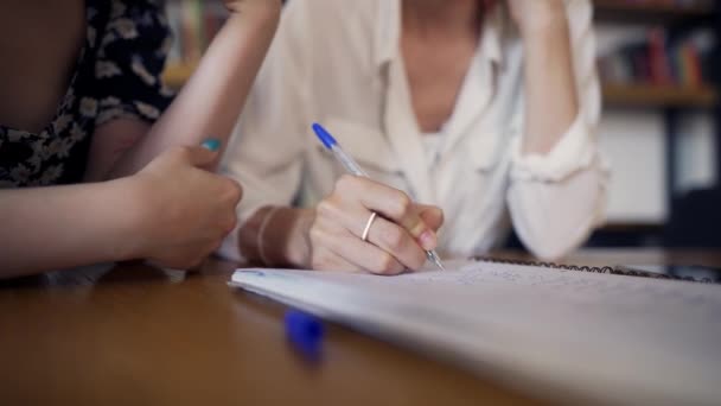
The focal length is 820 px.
Judge whether the spiral binding lies more than 100 cm away from the camera. Write 1 for yes and 0 for no.
0
What's the distance from my viewpoint to the blue pen cap at x=304, y=332? (Unit: cm)
62.5 cm.
So how far away from us is the spot at pixel x=33, y=215 in this picture? (Unit: cm)
75.7 cm.
How much more depth does the spot at pixel x=297, y=6 have than the spot at pixel x=53, y=39? (Unit: cm)
31.8 cm.
If I'm looking through this camera, how far away is the spot at pixel x=272, y=134? (Unit: cm)
119.6 cm.
distance the blue pen cap at x=304, y=332 and the spiral binding at x=591, y=268
(Unit: cm)
35.1 cm.
